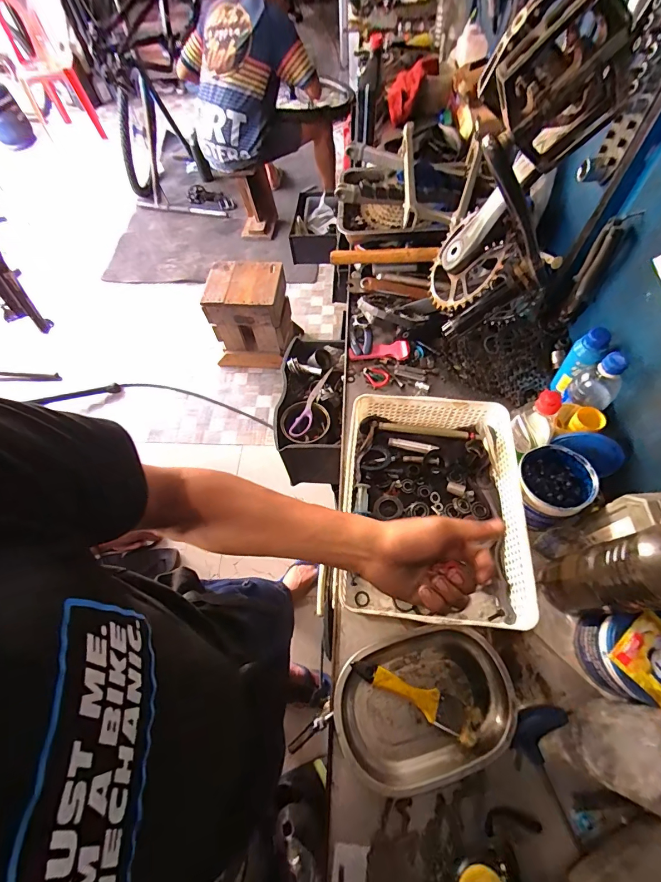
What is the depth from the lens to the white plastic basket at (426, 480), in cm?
57.7
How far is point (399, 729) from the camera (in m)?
0.461
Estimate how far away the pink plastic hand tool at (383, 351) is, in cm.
75.8
